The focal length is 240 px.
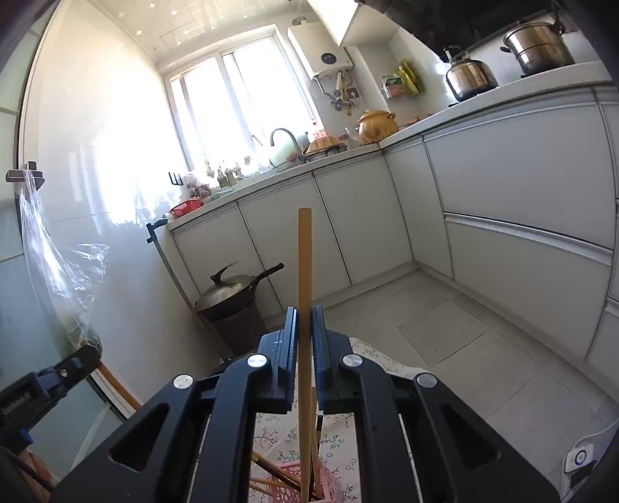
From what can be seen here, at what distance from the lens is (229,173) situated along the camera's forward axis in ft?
5.451

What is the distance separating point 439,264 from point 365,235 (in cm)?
42.5

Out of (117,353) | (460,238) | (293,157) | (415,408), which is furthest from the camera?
(293,157)

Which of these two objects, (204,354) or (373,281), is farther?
(373,281)

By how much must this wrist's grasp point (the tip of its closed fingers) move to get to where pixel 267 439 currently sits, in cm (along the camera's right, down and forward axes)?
(-7.8, 32.6, 23.7)

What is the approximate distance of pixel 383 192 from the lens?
3.935 feet

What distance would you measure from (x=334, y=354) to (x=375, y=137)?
1.240 meters

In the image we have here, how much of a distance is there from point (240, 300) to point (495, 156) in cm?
105.5

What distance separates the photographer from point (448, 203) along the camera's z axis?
79.9cm

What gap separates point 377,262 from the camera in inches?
51.13

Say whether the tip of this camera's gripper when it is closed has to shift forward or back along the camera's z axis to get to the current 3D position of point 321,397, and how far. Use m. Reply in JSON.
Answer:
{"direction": "back", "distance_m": 0.062}

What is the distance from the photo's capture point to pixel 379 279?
1.332 m

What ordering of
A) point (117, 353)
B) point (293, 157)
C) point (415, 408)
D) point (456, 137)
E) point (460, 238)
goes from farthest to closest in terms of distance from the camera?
point (293, 157) → point (460, 238) → point (456, 137) → point (117, 353) → point (415, 408)

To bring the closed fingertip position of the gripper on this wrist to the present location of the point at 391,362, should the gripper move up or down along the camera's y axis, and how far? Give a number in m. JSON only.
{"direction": "down", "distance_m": 0.210}

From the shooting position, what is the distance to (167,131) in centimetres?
141.7

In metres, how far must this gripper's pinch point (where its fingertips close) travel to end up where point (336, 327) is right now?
1.076

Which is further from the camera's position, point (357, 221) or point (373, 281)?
point (373, 281)

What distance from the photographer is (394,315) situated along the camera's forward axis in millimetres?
1054

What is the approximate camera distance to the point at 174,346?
0.818 meters

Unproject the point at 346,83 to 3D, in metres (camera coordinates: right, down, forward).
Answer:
(0.313, -1.317, 1.455)

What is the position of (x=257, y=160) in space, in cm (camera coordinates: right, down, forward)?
(-36.4, -71.2, 166.0)

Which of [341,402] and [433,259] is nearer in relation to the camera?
[341,402]

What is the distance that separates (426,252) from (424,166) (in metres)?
0.474

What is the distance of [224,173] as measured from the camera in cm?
164.6

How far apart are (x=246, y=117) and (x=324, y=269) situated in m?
1.360

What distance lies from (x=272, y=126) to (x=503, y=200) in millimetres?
1644

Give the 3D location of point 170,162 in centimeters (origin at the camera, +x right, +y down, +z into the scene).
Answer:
(-93.3, -64.4, 136.5)
